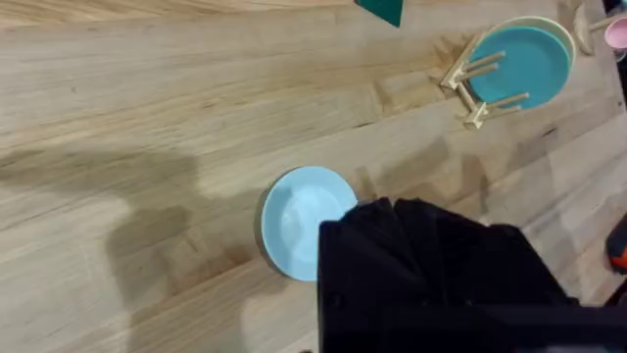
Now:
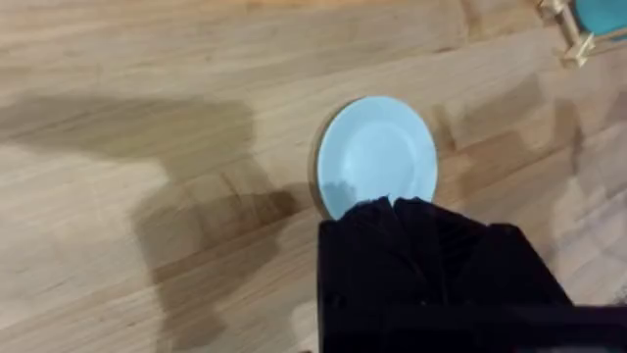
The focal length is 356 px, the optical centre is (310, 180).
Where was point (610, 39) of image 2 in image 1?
[499, 107]
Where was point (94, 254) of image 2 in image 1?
[84, 305]
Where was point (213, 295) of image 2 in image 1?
[178, 332]
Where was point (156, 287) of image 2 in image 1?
[134, 328]
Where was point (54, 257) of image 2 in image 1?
[53, 309]
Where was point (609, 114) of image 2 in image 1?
[511, 162]
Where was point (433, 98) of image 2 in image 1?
[356, 163]
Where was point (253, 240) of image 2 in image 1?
[211, 286]
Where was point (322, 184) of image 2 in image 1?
[266, 238]
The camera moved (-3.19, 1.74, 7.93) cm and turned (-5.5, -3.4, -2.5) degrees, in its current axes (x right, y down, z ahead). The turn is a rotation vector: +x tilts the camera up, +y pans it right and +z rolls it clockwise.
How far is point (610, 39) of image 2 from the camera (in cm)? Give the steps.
Same point in image 1: (499, 107)
Lens distortion: small
Corrected for the turn = (499, 107) rotated by (5.5, 3.4, 2.5) degrees = (536, 77)
Shift in x = 536 - 610 = -74 px
Pixels from centre = 536 - 310 = 226 px
Depth = (focal length × move right - pixels from centre × move ahead) / shift = (356 × (-3.19) - 226 × 7.93) / (-74) = (-1135.64 - 1792.18) / (-74) = -2927.82 / (-74) = 39.6 cm
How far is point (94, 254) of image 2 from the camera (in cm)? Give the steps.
Same point in image 1: (84, 305)
Lens distortion: small
Corrected for the turn = (84, 305) rotated by (5.5, 3.4, 2.5) degrees = (114, 255)
Shift in x = 114 - 94 = 20 px
Pixels from centre = 114 - 310 = -196 px
Depth = (focal length × move right - pixels from centre × move ahead) / shift = (356 × (-3.19) - (-196) × 7.93) / 20 = (-1135.64 - (-1554.28)) / 20 = 418.64 / 20 = 20.9 cm
